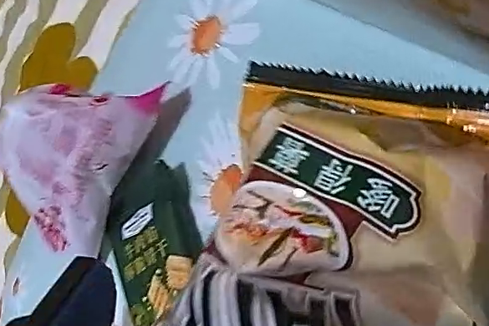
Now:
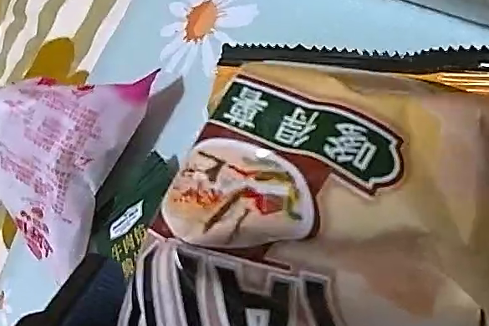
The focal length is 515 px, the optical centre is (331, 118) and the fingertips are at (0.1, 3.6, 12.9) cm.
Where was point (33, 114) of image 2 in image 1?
[51, 123]
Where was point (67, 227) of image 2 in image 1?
[83, 224]
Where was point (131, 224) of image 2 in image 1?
[142, 226]
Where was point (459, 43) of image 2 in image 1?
[456, 83]
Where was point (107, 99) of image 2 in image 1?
[121, 109]
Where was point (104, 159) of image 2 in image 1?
[118, 164]
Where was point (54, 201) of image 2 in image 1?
[72, 202]
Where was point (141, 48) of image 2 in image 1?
[150, 57]
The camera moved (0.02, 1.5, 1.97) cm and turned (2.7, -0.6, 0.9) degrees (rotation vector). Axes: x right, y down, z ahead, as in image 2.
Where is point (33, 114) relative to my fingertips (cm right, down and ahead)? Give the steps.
Match in image 1: (51, 123)
Lens distortion: noticeable, but triangulation still works here
With the camera's turn undone = (51, 123) rotated by (-2.7, 0.6, -0.9) degrees = (58, 152)
Shift in y = 152 - 114 = 38 px
Pixels from centre = 152 - 118 = 34 px
Depth = (focal length * move down - pixels from centre * move ahead) / shift = (515 * 1.5 - 34 * 1.97) / 38 = (772.5 - 66.98) / 38 = 705.52 / 38 = 18.6 cm
Right of the camera ~ -12.3 cm
Down from the camera ~ -0.2 cm
Offset = (right, down, depth) - fingertips = (-12.3, -0.2, 18.6) - (0.1, 3.6, 12.9) = (-12.4, -3.8, 5.7) cm
Is that point where the fingertips would close? no
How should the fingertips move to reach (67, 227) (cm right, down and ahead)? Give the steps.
Match in image 1: (83, 224)
Lens distortion: noticeable, but triangulation still works here
With the camera's turn undone = (83, 224) rotated by (-2.7, 0.6, -0.9) degrees = (89, 253)
Shift in y = 253 - 227 = 26 px
Pixels from centre = 253 - 118 = 135 px
Depth = (focal length * move down - pixels from centre * move ahead) / shift = (515 * 1.5 - 135 * 1.97) / 26 = (772.5 - 265.95) / 26 = 506.55 / 26 = 19.5 cm
Right of the camera ~ -11.3 cm
Down from the camera ~ 4.6 cm
Offset = (right, down, depth) - fingertips = (-11.3, 4.6, 19.5) - (0.1, 3.6, 12.9) = (-11.4, 1.0, 6.6) cm
Is that point where the fingertips would close? no
